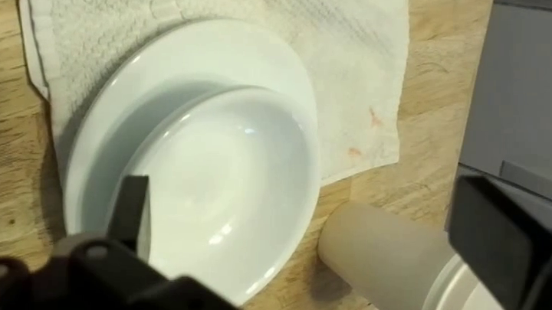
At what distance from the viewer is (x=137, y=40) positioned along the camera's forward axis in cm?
26.8

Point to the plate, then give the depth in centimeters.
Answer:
(195,47), 27.8 centimeters

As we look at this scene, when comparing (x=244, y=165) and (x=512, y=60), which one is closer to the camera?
(x=244, y=165)

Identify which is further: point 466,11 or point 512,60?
point 512,60

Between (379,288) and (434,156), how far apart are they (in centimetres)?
17.2

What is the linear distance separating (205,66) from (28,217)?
118 millimetres

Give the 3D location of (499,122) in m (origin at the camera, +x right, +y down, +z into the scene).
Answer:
(0.495, -0.076, 1.345)

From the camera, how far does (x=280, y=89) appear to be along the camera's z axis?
1.090 ft

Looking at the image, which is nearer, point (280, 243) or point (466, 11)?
point (280, 243)

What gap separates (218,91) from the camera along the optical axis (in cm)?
26.7

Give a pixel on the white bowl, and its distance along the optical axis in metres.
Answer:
(231, 184), 0.343 metres

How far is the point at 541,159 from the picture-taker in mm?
1294

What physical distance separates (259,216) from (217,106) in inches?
4.27

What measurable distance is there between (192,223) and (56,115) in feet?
0.364

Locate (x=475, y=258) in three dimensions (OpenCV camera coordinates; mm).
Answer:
(51, 27, 157)

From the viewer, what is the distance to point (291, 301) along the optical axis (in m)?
0.462

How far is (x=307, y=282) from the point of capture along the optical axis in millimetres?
468

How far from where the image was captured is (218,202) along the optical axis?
1.116 ft

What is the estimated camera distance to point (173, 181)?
310 millimetres
